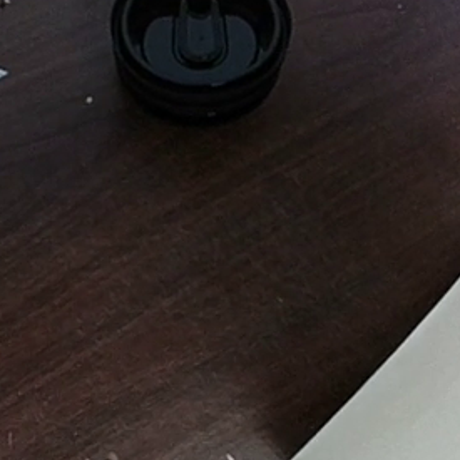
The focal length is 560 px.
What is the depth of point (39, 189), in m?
0.27
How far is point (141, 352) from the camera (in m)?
0.26
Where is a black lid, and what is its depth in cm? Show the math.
Pixel: (201, 22)
Endpoints: (112, 38), (288, 38)
Size in pixels = 288 − 112 = 176 px
True size ≈ 8.6 cm
Distance = focal length × true size ÷ size in pixels = 560 × 8.6 ÷ 176 = 27.4 cm
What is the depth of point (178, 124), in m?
0.29
